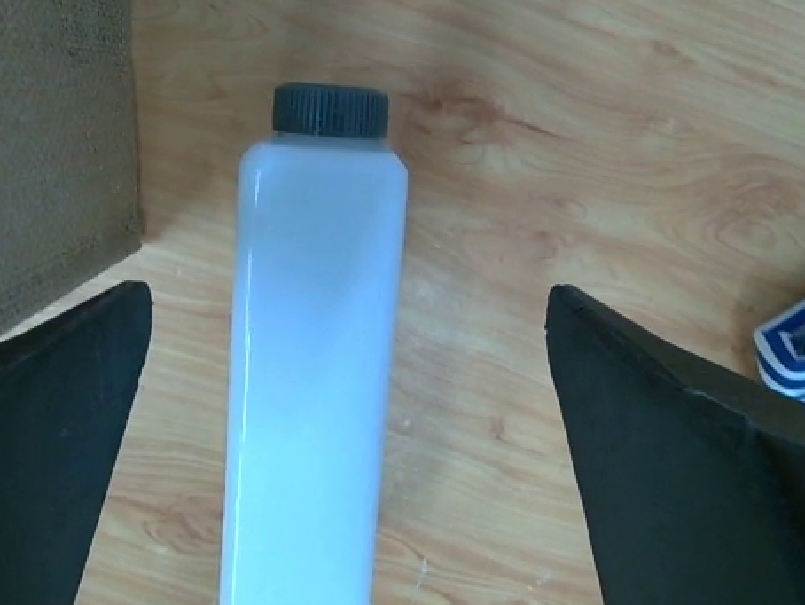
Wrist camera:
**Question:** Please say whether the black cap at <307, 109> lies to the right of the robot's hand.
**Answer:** no

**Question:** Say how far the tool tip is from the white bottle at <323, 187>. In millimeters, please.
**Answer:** 42 millimeters

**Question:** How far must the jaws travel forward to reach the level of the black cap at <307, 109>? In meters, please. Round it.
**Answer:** 0.07 meters

